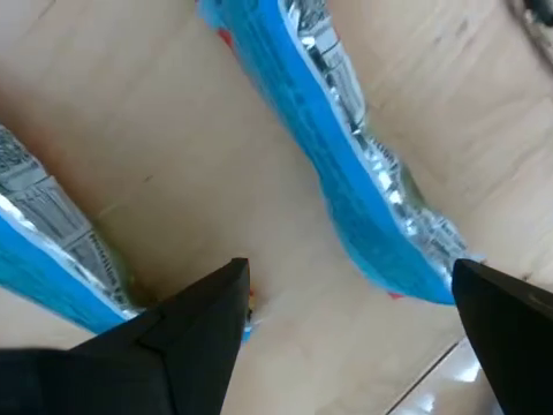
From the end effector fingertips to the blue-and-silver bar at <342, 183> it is 26 mm.
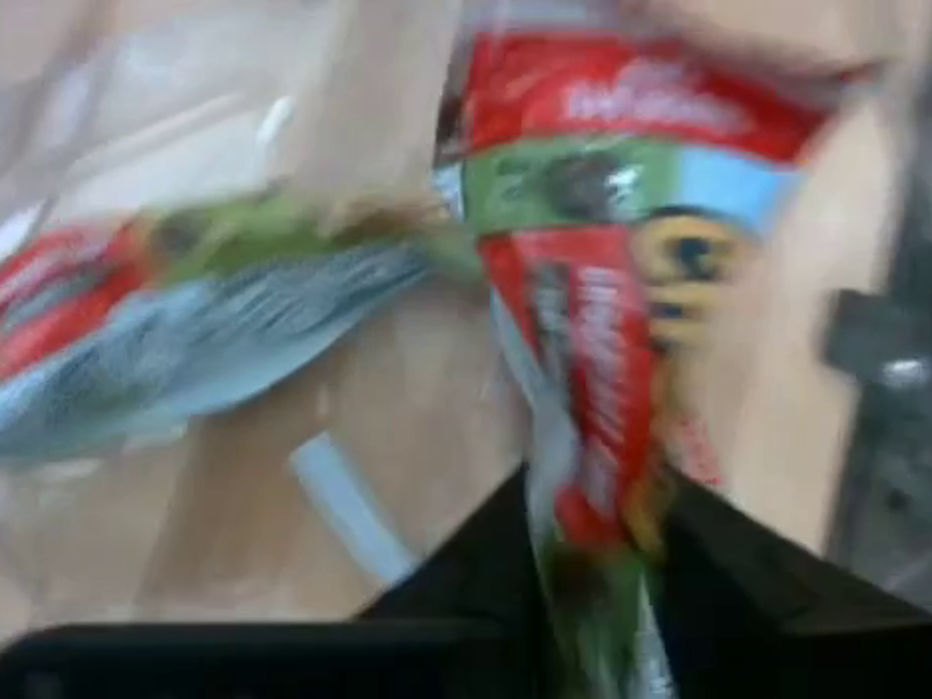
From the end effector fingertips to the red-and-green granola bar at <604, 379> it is 39 mm.
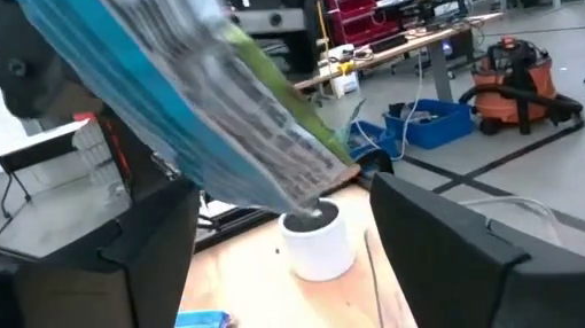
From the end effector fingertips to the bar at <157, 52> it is 56 mm.
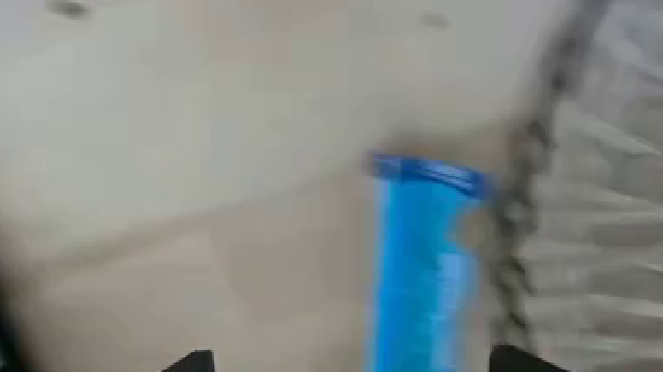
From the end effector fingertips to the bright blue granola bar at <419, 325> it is 110 mm.
